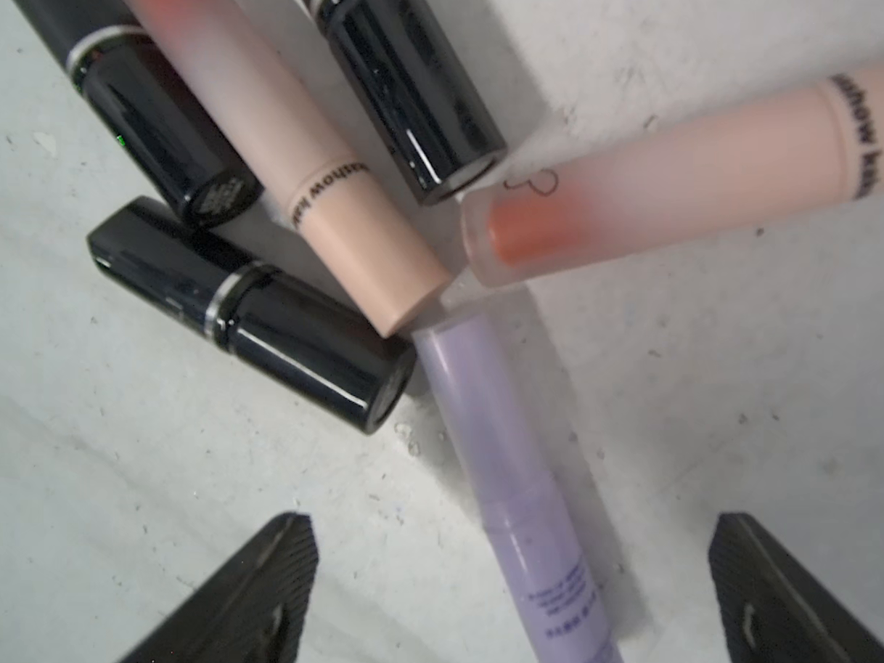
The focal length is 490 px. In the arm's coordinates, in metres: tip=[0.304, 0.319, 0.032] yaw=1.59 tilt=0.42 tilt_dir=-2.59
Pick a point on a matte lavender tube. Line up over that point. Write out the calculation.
Matte lavender tube: pixel (528, 526)
Spot straight below the gripper: (520, 523)
Error right in the image ~ 0.001 m
Error up in the image ~ -0.001 m
Image right, in the arm's axes = (cos(yaw), sin(yaw)) = (cos(1.59), sin(1.59)) = (-0.019, 1.000)
Image up, in the arm's axes = (-sin(yaw), cos(yaw)) = (-1.000, -0.019)
Move = error right * image right + error up * image up = 0.001 * (-0.019, 1.000) + (-0.001) * (-1.000, -0.019) = (0.001, 0.001) m
Goal = tip + move = (0.304, 0.319) + (0.001, 0.001) = (0.305, 0.320) m
Distance to move = sqrt(0.001**2 + 0.001**2) = 0.001 m
Lined up before moving (within 0.02 m)? 0.001 < 0.02, so yes
